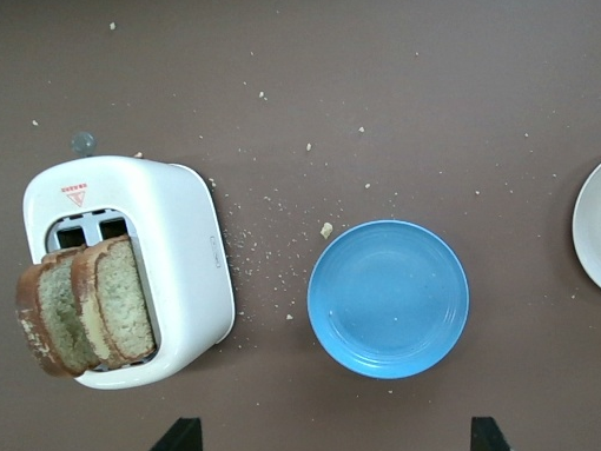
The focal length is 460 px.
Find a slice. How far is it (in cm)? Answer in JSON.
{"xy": [47, 313], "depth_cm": 36.5}
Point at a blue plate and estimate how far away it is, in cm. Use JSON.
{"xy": [388, 287], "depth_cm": 58.0}
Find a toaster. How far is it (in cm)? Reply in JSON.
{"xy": [86, 201], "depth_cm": 41.7}
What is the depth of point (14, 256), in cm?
58.7
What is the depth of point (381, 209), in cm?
57.5
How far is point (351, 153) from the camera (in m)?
0.568
